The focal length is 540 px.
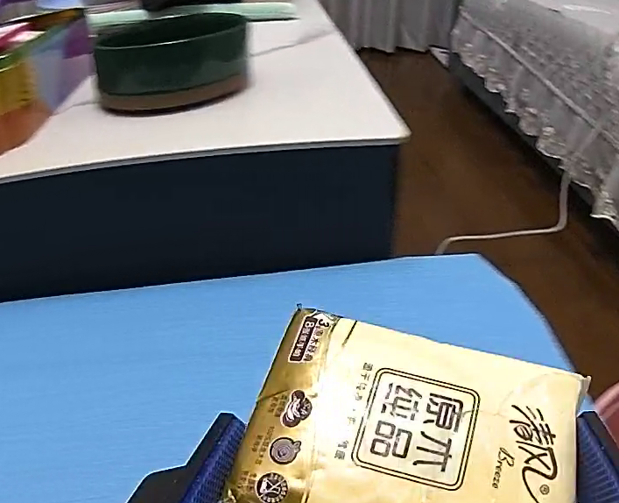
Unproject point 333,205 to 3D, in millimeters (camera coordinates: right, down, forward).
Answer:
(16, -32, 381)

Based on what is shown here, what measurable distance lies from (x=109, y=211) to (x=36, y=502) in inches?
7.81

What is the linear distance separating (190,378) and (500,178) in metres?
1.051

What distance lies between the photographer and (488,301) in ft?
1.189

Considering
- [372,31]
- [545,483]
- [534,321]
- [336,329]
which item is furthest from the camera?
[372,31]

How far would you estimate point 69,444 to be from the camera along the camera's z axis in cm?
27.5

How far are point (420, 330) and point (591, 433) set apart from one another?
250 mm

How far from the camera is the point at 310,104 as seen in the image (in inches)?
16.35

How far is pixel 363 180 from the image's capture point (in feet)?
1.226

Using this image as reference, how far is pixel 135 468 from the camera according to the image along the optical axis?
10.39 inches

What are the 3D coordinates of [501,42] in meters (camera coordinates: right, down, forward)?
(0.478, -0.553, 1.268)

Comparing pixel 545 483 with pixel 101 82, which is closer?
pixel 545 483

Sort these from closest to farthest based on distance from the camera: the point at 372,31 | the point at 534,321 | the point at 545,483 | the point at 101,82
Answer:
the point at 545,483, the point at 534,321, the point at 101,82, the point at 372,31

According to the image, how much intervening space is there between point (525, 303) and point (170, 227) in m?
0.258

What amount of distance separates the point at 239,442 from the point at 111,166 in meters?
0.285

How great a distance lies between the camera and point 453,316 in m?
0.352

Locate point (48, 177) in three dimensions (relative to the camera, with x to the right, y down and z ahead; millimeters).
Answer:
(-183, -52, 342)

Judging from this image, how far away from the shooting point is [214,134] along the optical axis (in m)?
0.369

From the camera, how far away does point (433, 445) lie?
0.322 ft

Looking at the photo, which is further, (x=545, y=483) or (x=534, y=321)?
(x=534, y=321)

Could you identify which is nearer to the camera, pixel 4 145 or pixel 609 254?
pixel 4 145

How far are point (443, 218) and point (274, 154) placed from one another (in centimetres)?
75.6

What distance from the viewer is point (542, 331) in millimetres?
335
